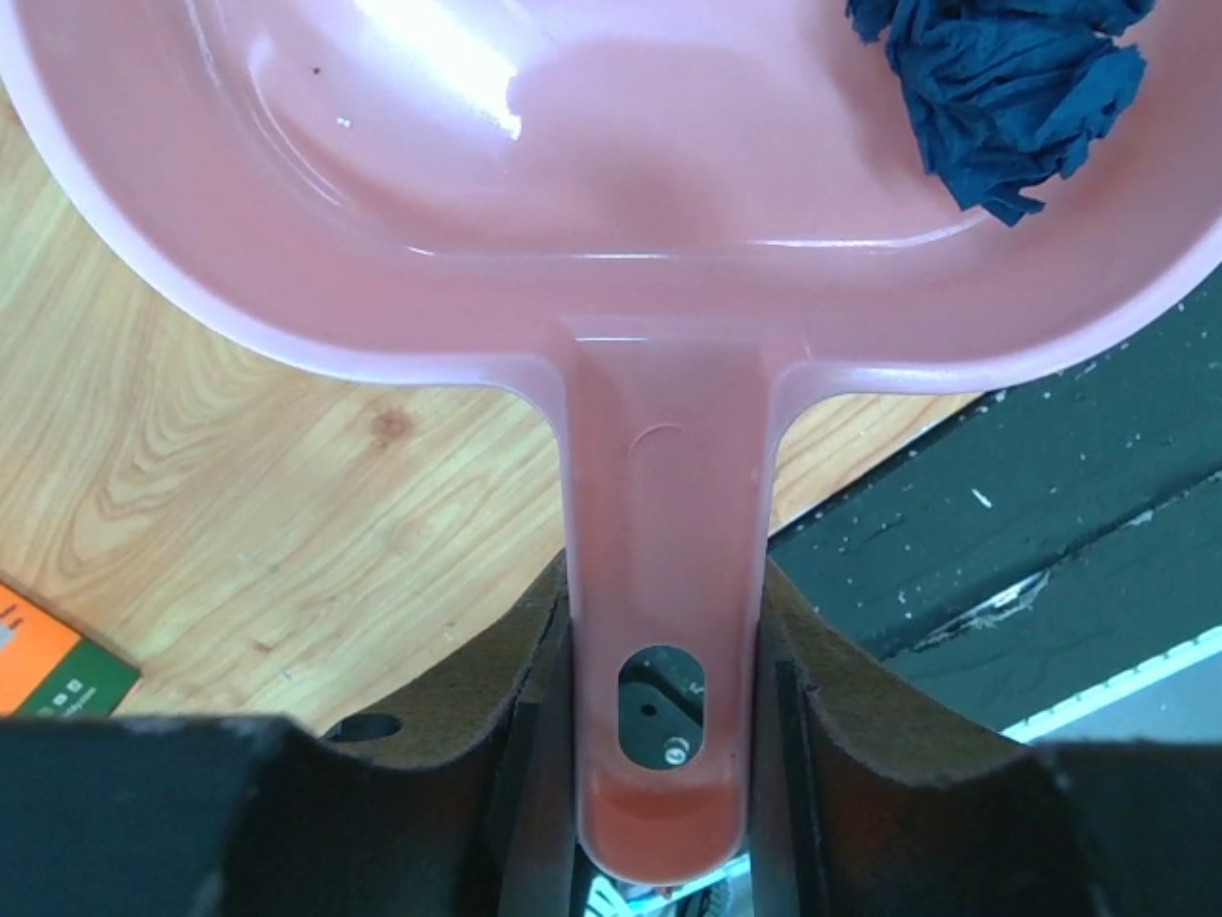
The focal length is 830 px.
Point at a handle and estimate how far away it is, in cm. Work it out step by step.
Pixel: (667, 457)
Endpoints: (573, 611), (757, 611)
Size in pixels = 757 − 573 = 184 px
Actual size ≈ 2.4 cm
Distance = focal length × actual size / size in pixels = 830 × 2.4 / 184 = 10.8 cm
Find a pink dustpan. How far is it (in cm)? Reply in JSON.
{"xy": [577, 201], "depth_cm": 11.9}
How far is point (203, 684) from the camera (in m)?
0.362
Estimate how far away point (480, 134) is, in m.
0.114
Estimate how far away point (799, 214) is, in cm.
11.8
